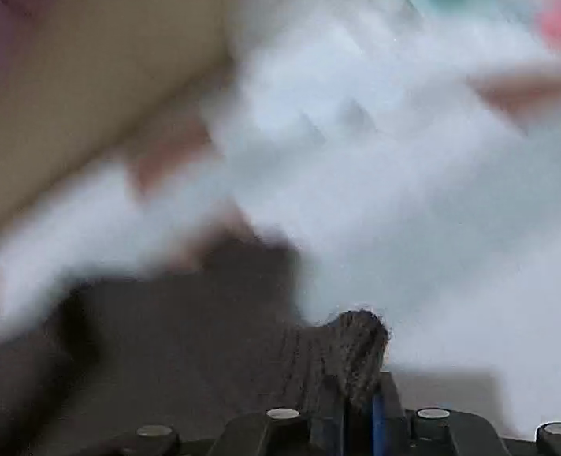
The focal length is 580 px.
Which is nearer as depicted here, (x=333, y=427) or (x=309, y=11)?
(x=333, y=427)

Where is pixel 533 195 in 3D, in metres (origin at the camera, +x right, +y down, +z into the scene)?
(0.099, -0.014, 0.217)

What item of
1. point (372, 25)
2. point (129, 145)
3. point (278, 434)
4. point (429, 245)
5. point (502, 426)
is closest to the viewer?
point (278, 434)

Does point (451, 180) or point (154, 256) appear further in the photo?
point (154, 256)

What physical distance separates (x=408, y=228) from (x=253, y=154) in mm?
130

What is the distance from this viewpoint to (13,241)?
456 millimetres

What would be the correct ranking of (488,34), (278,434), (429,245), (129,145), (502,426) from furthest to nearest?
(129,145), (488,34), (429,245), (502,426), (278,434)

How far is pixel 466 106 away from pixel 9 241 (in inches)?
14.66

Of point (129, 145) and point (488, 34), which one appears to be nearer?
point (488, 34)

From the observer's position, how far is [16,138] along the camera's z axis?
441 millimetres

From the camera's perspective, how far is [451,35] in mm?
319

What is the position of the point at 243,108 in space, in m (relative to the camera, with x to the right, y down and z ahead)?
(-0.025, -0.079, 0.389)

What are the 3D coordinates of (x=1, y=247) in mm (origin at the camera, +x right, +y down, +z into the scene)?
(-238, 14, 463)

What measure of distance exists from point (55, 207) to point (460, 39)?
323 millimetres

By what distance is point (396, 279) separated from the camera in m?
0.223

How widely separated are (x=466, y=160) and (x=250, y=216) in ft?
0.366

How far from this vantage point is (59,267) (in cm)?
37.6

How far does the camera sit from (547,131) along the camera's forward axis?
0.773 feet

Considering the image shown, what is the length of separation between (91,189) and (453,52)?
277 millimetres

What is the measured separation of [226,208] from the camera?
316 mm

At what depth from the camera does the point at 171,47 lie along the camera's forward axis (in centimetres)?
43.8

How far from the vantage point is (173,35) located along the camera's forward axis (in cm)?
43.3

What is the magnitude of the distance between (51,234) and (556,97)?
34.8cm
